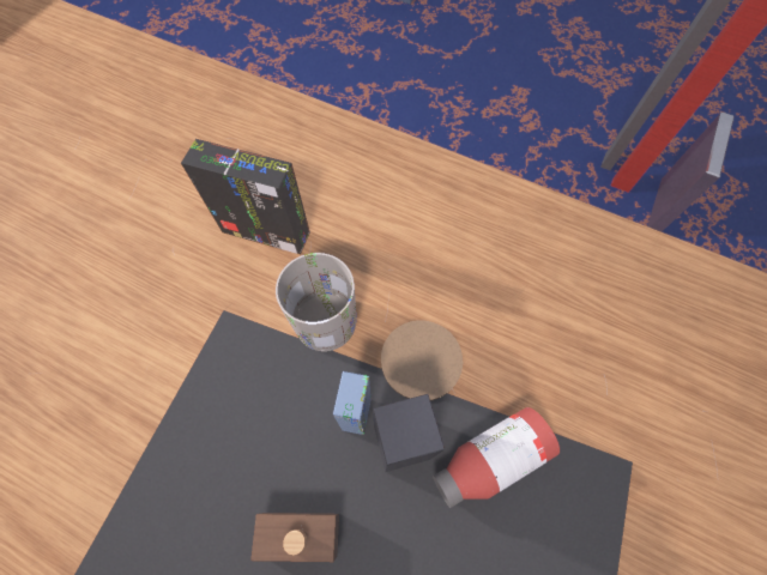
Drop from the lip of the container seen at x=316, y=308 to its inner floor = 9.0 centimeters
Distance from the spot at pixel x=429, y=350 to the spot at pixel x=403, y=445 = 15.3 centimeters
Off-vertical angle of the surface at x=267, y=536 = 90 deg
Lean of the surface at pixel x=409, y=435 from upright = 90 deg
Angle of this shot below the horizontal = 65 deg
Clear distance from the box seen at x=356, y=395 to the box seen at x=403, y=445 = 0.8 centimeters
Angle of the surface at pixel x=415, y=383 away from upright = 90 deg
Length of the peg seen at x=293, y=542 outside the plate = 1.3 centimeters
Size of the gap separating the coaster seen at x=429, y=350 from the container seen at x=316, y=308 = 3.6 centimeters
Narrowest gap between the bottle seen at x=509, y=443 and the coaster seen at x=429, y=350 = 5.3 centimeters
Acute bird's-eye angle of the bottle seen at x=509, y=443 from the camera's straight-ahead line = 61 deg
